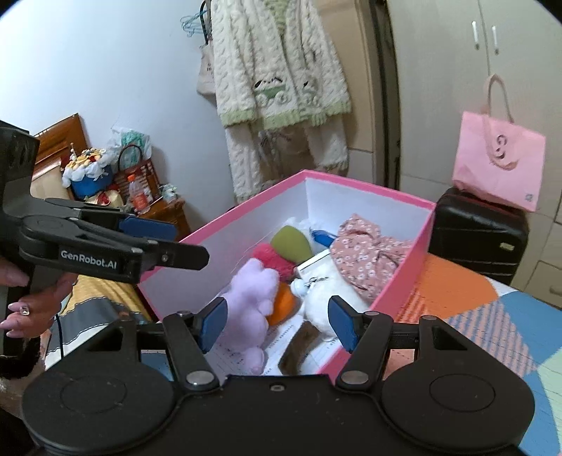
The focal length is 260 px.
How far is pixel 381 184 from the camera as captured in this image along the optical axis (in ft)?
4.015

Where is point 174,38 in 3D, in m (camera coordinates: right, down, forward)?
(-0.552, -1.105, 1.000)

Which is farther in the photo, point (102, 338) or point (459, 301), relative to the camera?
point (459, 301)

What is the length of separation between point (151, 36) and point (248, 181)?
3.280ft

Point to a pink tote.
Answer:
[498,164]

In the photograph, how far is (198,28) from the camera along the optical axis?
1.014 metres

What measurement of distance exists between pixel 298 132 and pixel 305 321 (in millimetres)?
1221

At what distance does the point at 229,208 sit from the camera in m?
1.692

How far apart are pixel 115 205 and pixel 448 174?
1388mm

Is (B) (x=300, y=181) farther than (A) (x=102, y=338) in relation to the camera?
Yes

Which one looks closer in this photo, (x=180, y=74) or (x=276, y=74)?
(x=276, y=74)

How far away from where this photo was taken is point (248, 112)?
2.614 ft

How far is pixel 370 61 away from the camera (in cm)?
87.2

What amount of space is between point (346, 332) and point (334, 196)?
0.290 meters

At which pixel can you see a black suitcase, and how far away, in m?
(477, 239), 0.644 m

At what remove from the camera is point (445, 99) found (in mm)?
666

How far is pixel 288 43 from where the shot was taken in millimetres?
780

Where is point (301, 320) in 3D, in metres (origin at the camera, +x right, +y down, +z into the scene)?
(0.029, 0.090, 0.301)

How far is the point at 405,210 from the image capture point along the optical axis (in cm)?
29.9

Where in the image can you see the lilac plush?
[251,298]
